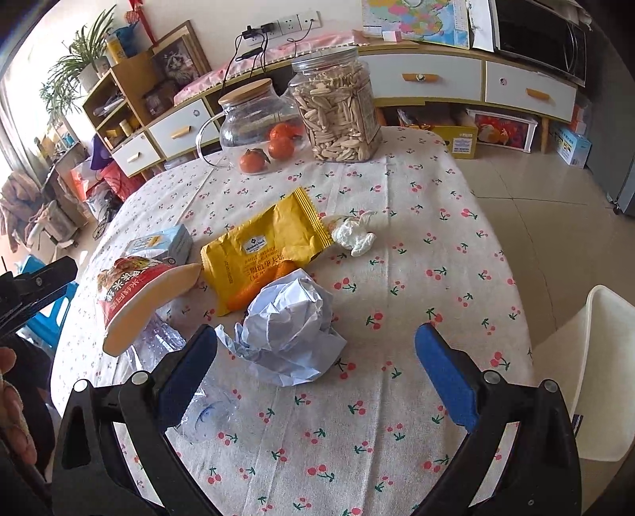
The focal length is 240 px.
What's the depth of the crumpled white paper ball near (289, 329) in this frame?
13.8 cm.

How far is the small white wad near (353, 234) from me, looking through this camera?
20.3 cm.

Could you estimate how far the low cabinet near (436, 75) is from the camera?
56.3 cm.

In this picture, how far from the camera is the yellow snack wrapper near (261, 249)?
22.7 cm.

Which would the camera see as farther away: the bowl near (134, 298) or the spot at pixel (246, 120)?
The spot at pixel (246, 120).

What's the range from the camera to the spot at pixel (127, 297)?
15.8 cm.

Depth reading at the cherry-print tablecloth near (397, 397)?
14.2 cm.

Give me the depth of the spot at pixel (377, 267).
20.6 cm.

